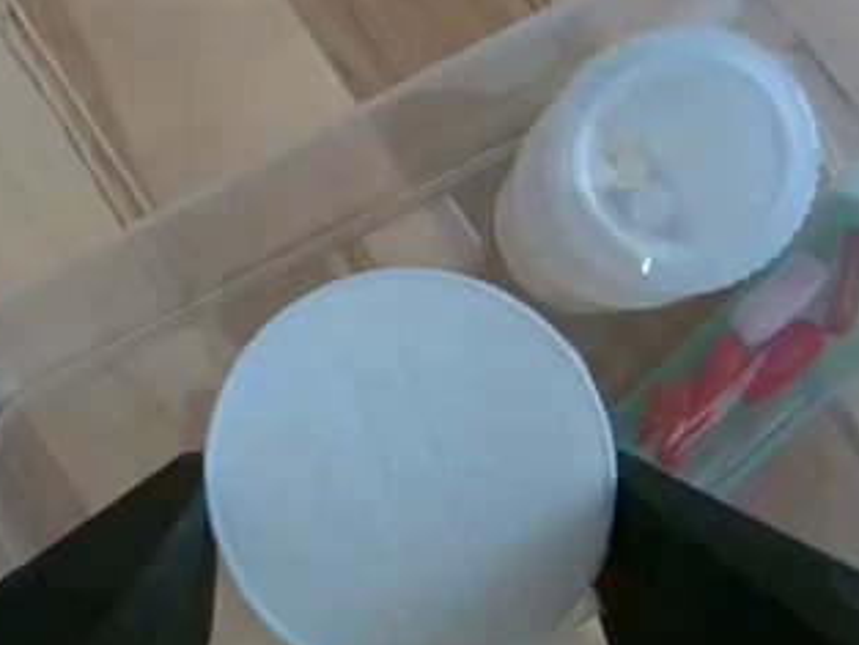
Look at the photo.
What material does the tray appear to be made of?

The tray appears to be made of clear plastic.

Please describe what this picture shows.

A dark gripper holds an object with a round white top above a clear tray, which also contains a white-lidded container and a see-through case of red and pink pieces, on a wood-patterned surface.

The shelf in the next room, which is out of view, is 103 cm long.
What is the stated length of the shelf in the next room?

103 cm

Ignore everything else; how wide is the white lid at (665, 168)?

~2.9 centimetres

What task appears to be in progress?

The gripper appears to be picking up an object from the tray or placing it there.

